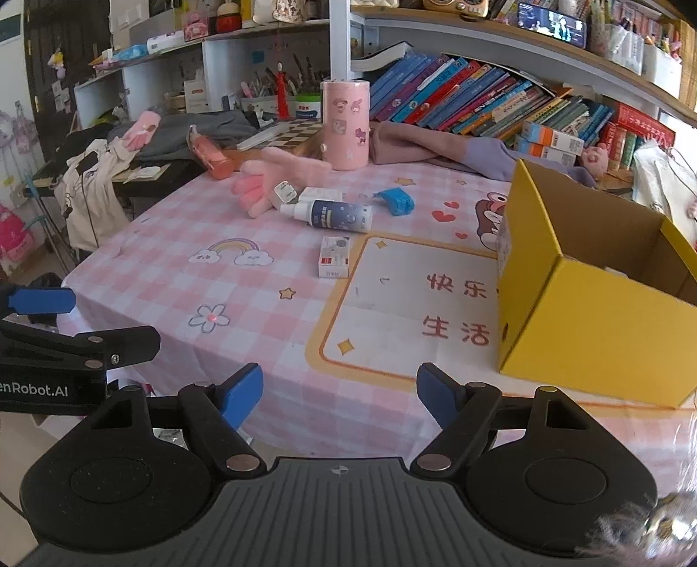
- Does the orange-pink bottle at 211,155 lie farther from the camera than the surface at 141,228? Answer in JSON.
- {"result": true}
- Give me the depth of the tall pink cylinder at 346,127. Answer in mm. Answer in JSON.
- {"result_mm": 496}
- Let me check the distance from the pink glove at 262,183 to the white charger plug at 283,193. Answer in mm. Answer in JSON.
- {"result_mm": 32}
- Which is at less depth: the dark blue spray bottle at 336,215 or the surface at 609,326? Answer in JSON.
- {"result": "surface at 609,326"}
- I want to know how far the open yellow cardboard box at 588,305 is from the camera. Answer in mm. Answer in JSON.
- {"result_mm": 164}
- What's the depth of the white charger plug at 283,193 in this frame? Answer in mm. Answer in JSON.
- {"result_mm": 413}
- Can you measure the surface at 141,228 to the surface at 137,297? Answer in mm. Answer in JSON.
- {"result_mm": 167}
